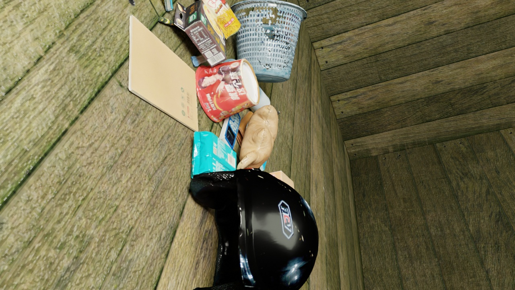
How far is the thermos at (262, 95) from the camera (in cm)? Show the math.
Edge pixels: (232, 58), (260, 108)
True size across the line of sight ≈ 15.8 cm
Size in pixels = √((260 − 232)² + (108 − 58)²) = 57 px
Focal length ≈ 370 px
Distance = focal length × true size / size in pixels = 370 × 15.8 / 57 = 102.6 cm
